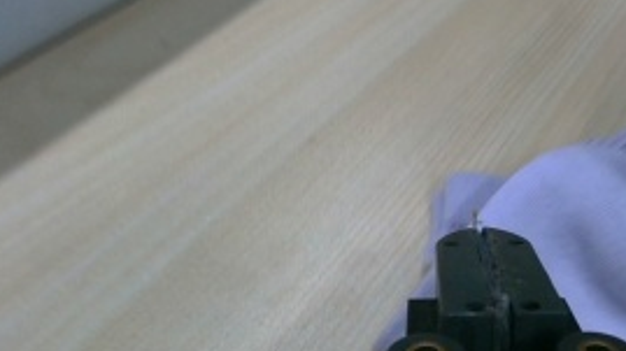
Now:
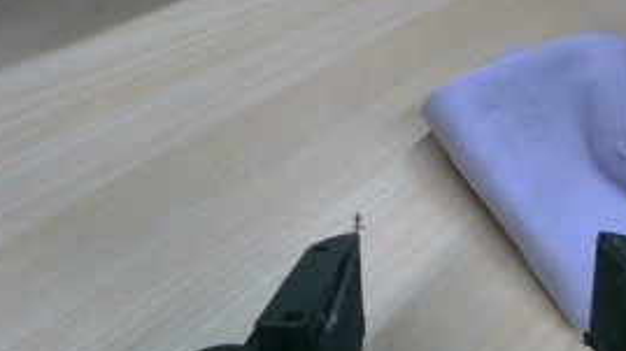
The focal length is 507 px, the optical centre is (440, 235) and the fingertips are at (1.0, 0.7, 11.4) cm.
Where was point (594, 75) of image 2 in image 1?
[573, 207]
